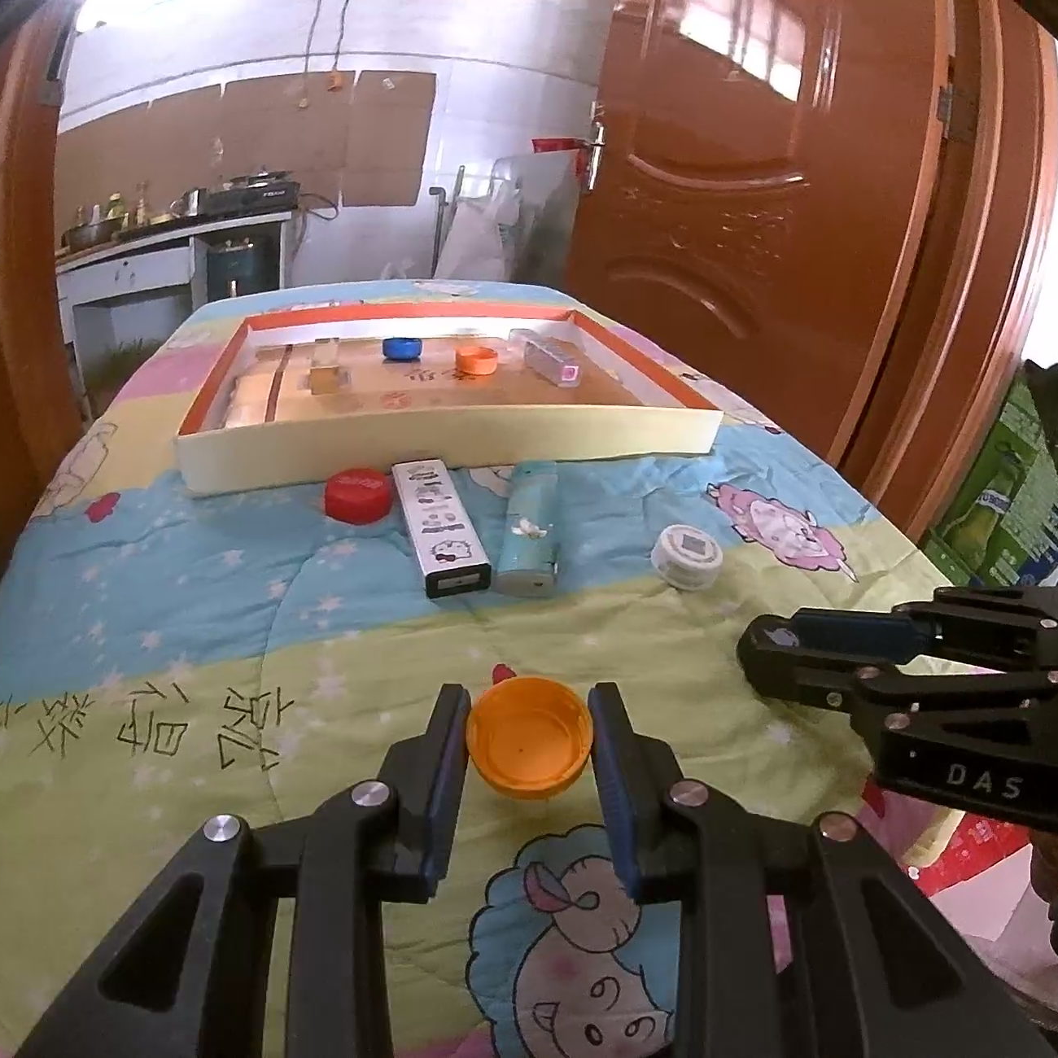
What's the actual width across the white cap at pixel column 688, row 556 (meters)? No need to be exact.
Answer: Width-wise, the white cap at pixel column 688, row 556 comes in at 0.03 m.
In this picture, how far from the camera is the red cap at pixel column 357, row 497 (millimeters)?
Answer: The red cap at pixel column 357, row 497 is at a depth of 199 mm.
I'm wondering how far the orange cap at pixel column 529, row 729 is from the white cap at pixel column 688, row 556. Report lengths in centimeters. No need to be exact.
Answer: The segment joining the white cap at pixel column 688, row 556 and the orange cap at pixel column 529, row 729 has a length of 11 cm.
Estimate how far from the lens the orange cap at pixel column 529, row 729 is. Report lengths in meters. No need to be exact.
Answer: In camera coordinates, the orange cap at pixel column 529, row 729 has a depth of 0.12 m.
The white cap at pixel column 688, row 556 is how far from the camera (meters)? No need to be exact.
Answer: The white cap at pixel column 688, row 556 sits 0.20 m from the camera.
